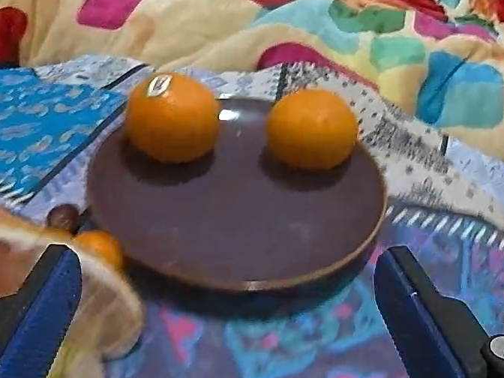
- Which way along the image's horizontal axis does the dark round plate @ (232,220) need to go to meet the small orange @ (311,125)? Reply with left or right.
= right
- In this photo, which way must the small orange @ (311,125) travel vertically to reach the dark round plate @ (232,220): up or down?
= down
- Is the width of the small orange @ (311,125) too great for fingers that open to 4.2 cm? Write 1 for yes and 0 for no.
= 1
